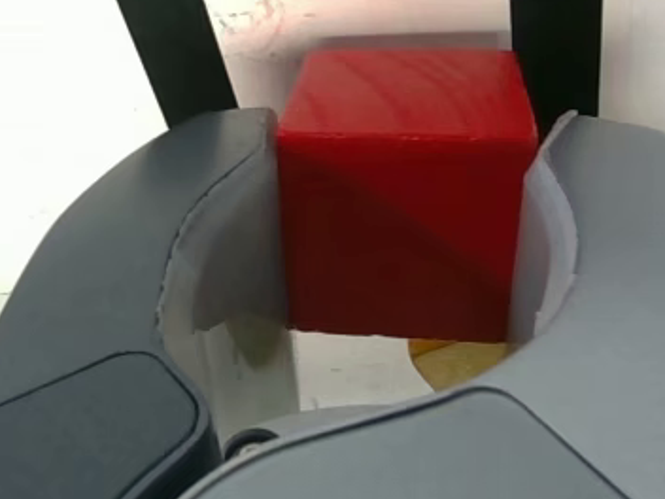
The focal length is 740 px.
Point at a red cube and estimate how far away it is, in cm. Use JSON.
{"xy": [405, 144], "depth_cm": 11.2}
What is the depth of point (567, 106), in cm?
16.3
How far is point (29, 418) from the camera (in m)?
0.071
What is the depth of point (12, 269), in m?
0.210
